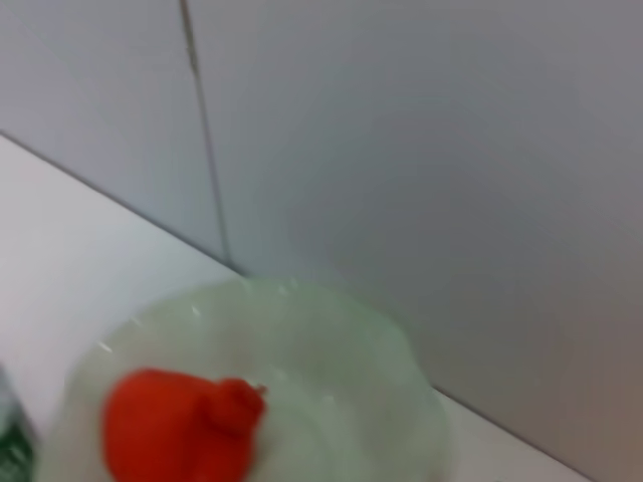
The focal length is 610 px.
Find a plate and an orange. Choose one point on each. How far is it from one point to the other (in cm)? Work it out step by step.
Plate: at (332, 351), depth ≈ 39.5 cm
Orange: at (182, 427), depth ≈ 31.4 cm
Offset in the image plane ≈ 8.1 cm
Depth offset = 39.5 − 31.4 = 8.1 cm
Distance = √(offset in the image plane² + depth offset²) = √(8.1² + 8.1²) = 11.5 cm
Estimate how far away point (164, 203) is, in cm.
51.7
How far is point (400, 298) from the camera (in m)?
0.38
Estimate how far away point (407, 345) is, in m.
0.36
